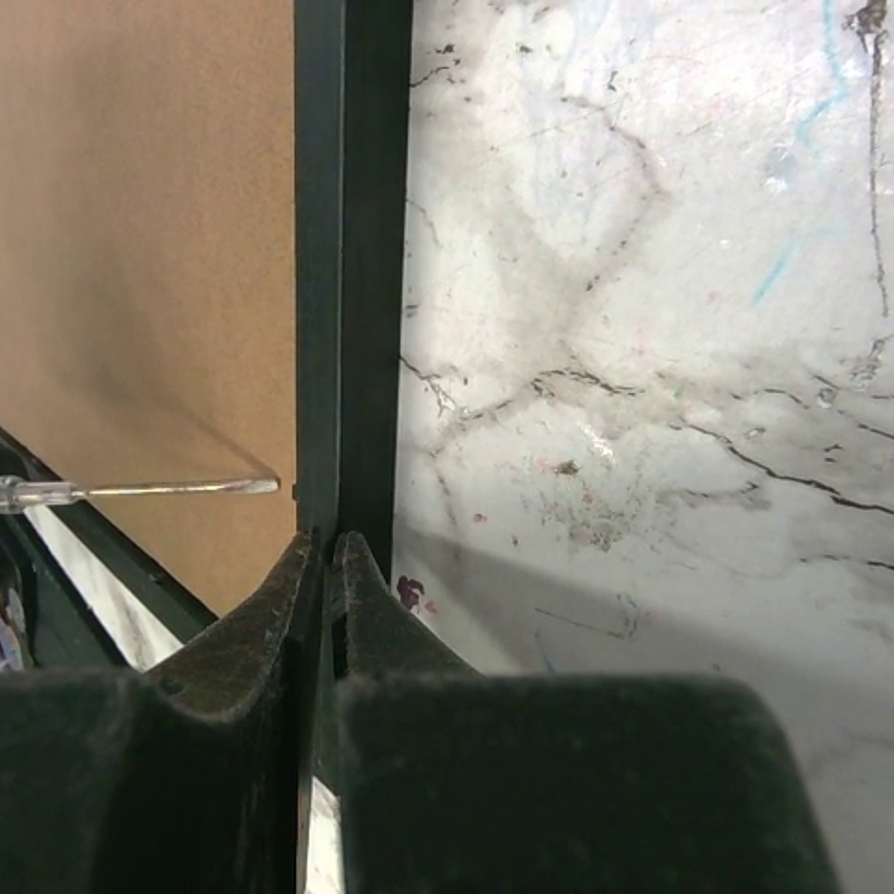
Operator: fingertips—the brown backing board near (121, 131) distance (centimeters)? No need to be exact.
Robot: 14 cm
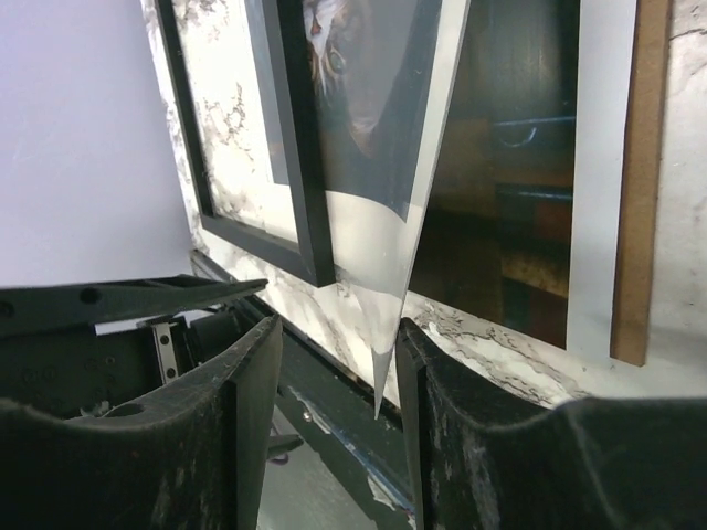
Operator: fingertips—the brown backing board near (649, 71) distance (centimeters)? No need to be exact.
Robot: 12 cm
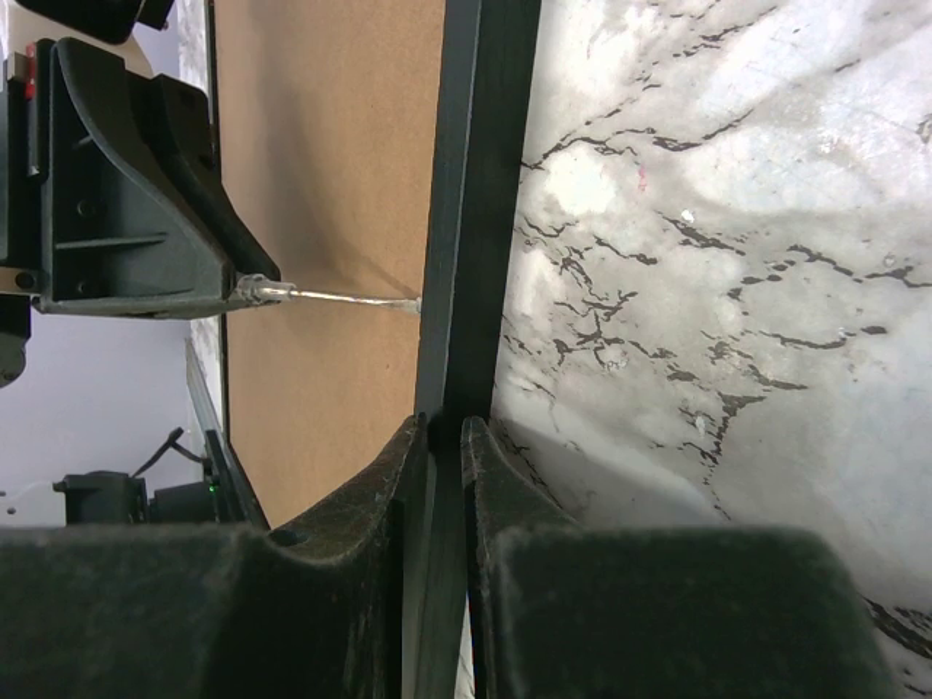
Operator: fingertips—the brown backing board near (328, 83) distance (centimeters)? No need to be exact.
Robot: 14 cm
